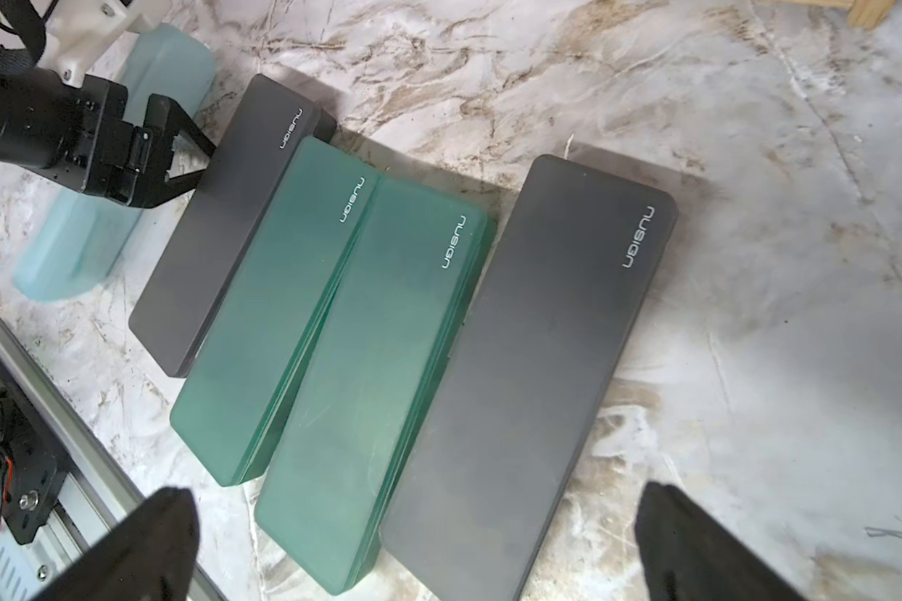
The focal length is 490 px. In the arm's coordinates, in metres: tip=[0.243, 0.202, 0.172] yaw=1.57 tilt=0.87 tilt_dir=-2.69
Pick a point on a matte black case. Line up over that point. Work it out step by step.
Matte black case: pixel (572, 264)
Spot straight below the gripper: (565, 446)
Offset right in the image ≈ 0.010 m
Offset up in the image ≈ 0.073 m
Image right, in the arm's axes = (cos(yaw), sin(yaw)) = (cos(1.57), sin(1.57)) = (0.001, 1.000)
Image up, in the arm's axes = (-sin(yaw), cos(yaw)) = (-1.000, 0.001)
Move = offset right × image right + offset up × image up = 0.010 × (0.001, 1.000) + 0.073 × (-1.000, 0.001) = (-0.073, 0.010) m
Goal = tip + move = (0.243, 0.202) + (-0.073, 0.010) = (0.170, 0.212) m
Length of the move = √((-0.073)² + 0.010²) = 0.074 m
Already lined up (within 0.02 m)? 0.074 ≥ 0.02, so no
